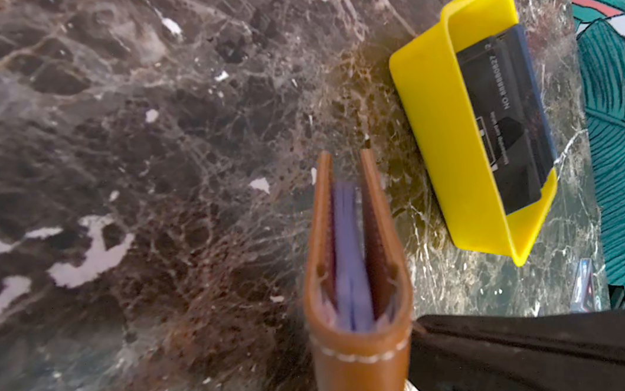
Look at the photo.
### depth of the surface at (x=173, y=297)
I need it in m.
Approximately 0.128 m.

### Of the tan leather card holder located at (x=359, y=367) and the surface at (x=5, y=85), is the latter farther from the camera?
Yes.

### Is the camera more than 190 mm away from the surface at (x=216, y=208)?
No.

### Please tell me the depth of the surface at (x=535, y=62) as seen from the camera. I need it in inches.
Approximately 14.3 in.

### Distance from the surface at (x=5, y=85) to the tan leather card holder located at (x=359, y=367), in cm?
Approximately 10.8 cm.

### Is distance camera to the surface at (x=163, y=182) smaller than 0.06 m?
No.

